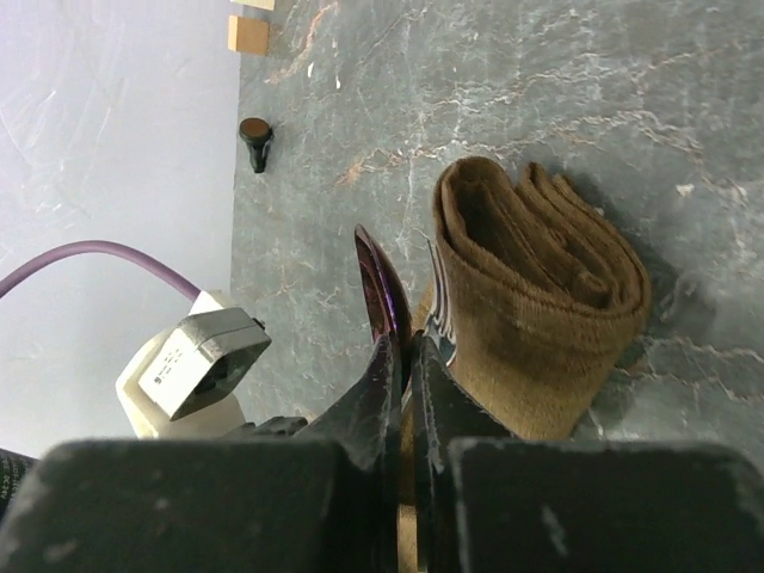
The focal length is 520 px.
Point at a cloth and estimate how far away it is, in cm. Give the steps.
Pixel: (549, 297)
Edge pixels: (450, 306), (649, 281)
Size in the image = sqrt((649 - 450)**2 + (306 - 281)**2) = 201 px
Real size ~ 5.1 cm
Depth = focal length * real size / size in the image = 520 * 5.1 / 201 = 13.2 cm
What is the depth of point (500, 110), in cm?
18.6
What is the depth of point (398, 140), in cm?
24.7
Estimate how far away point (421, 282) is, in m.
0.236
